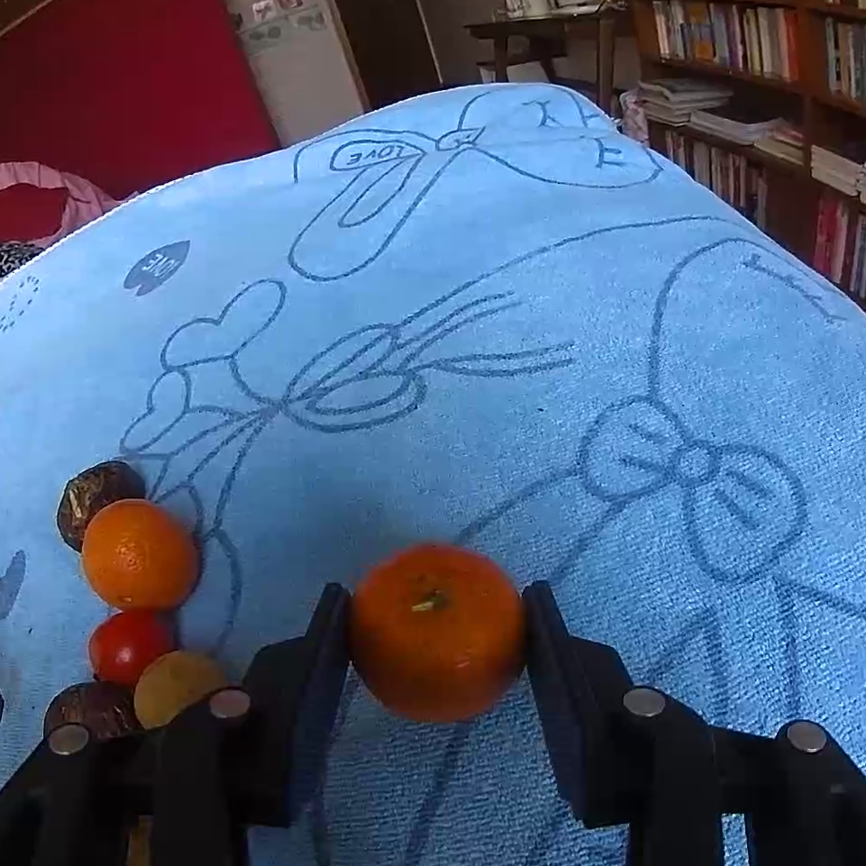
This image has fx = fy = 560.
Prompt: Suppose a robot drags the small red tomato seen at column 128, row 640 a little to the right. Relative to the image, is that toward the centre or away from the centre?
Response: toward the centre

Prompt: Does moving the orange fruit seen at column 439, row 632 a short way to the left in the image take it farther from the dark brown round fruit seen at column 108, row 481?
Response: no

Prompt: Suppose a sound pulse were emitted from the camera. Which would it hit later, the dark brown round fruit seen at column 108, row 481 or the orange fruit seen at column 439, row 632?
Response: the dark brown round fruit

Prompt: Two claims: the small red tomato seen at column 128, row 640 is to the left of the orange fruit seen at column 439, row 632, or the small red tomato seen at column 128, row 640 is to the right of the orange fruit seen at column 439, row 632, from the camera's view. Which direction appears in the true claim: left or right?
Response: left

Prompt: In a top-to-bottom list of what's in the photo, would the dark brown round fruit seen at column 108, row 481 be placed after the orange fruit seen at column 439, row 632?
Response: no

